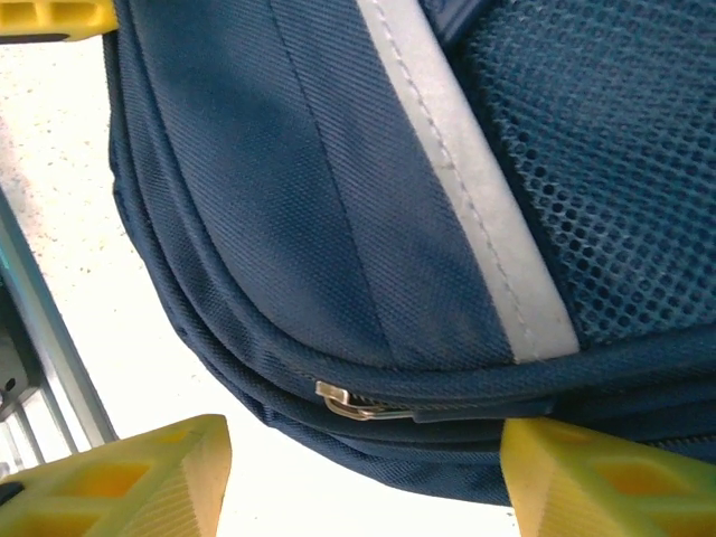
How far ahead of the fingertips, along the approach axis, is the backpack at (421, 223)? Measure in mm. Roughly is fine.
6 mm.

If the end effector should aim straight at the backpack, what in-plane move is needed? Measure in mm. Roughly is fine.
Right: 10 mm, then up: 46 mm.

